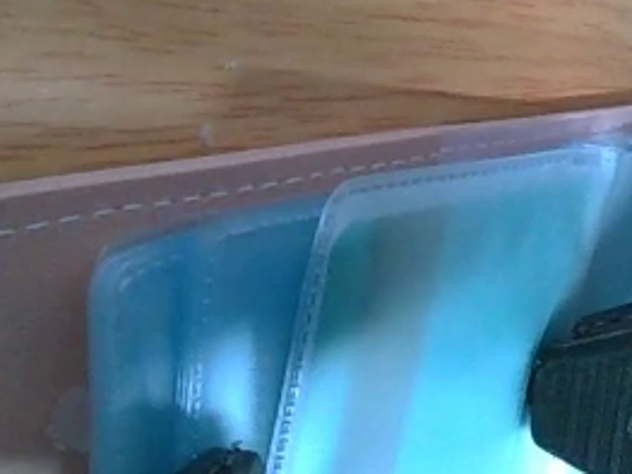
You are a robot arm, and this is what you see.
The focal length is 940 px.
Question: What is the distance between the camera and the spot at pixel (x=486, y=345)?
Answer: 0.127 meters

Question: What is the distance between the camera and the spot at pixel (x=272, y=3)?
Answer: 0.096 meters

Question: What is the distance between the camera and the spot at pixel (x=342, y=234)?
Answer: 0.104 meters

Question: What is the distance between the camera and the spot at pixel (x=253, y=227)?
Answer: 0.098 meters

